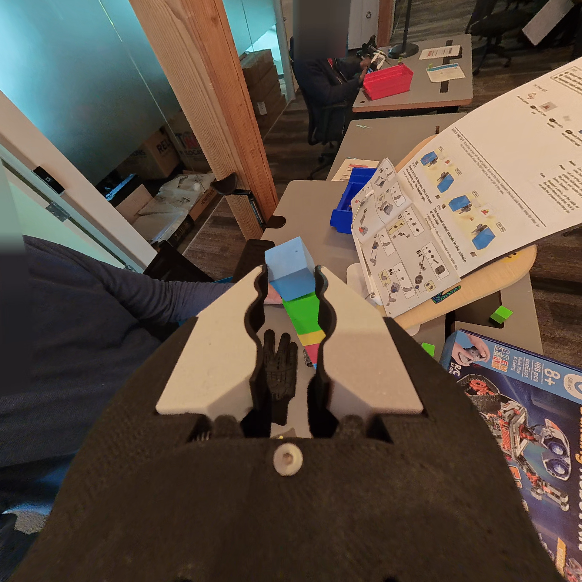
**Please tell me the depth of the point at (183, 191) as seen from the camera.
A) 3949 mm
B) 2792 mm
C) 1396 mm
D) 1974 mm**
B) 2792 mm

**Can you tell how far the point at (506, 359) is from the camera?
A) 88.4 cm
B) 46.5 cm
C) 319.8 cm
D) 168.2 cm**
B) 46.5 cm

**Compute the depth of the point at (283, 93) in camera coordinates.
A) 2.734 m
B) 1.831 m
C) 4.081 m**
C) 4.081 m

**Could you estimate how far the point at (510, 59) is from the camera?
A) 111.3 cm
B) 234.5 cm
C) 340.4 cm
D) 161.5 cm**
C) 340.4 cm

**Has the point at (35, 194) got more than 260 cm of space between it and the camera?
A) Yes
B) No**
B) No

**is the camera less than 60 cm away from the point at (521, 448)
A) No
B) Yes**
B) Yes

